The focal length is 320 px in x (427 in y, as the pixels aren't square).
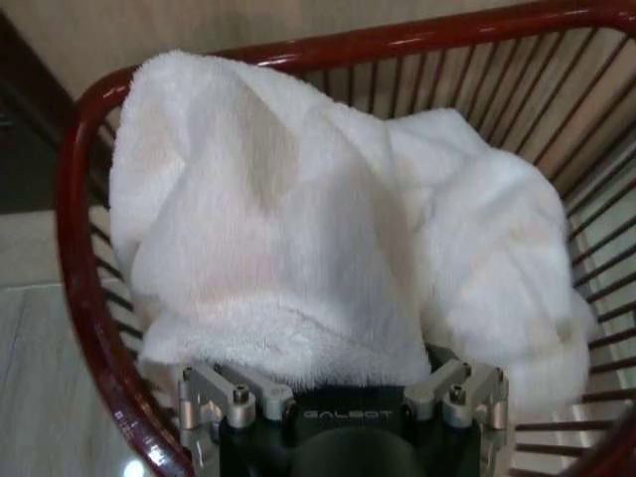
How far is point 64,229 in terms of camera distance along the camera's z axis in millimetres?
201

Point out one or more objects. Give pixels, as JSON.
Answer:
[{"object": "towel", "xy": [328, 247]}]
